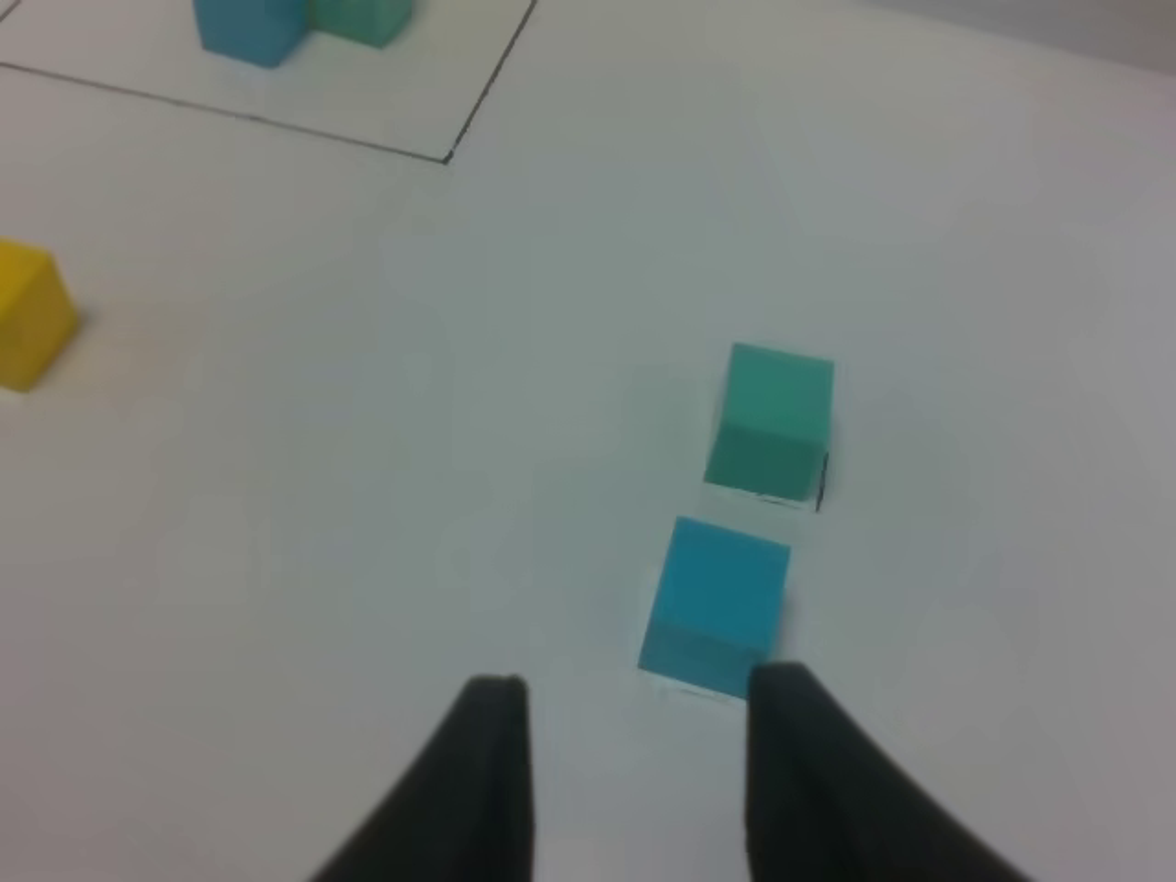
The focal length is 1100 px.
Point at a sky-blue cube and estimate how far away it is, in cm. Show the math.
Pixel: (717, 603)
Edges: (697, 686), (740, 533)
Span in the image = √((740 − 697)² + (686 − 533)²) = 159 px
Physical span ≈ 5.2 cm
Depth = focal length × physical span / span in the image = 1100 × 5.2 / 159 = 36.0 cm
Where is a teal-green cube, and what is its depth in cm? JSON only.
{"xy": [772, 421], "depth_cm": 40.5}
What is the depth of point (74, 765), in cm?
34.1
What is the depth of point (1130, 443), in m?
0.455
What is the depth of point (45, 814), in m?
0.331
